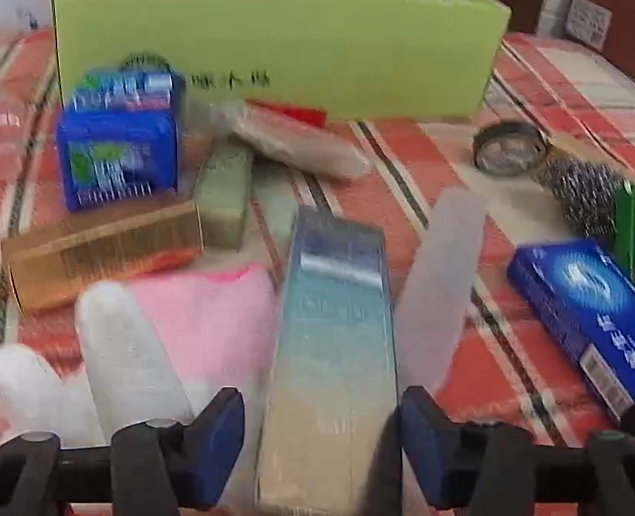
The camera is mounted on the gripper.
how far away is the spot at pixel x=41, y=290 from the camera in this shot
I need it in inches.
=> approximately 7.8 inches
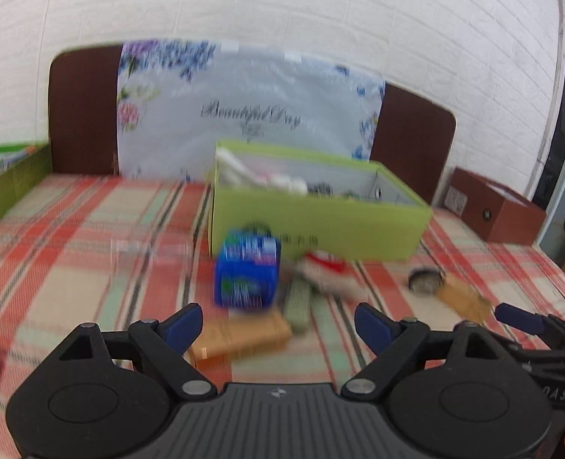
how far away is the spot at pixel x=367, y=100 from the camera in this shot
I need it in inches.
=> approximately 18.2 inches
